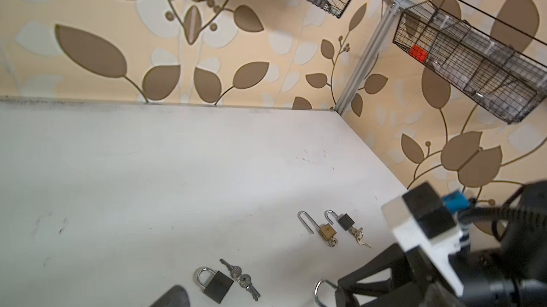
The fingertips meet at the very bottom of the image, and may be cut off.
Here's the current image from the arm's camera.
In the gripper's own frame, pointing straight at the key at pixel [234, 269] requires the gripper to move down.
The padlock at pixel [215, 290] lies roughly 29 centimetres from the fingertips.
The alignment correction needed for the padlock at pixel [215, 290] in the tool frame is 13 centimetres left and 20 centimetres down.
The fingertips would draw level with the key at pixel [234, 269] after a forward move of 20 centimetres.
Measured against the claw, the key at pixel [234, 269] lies left.
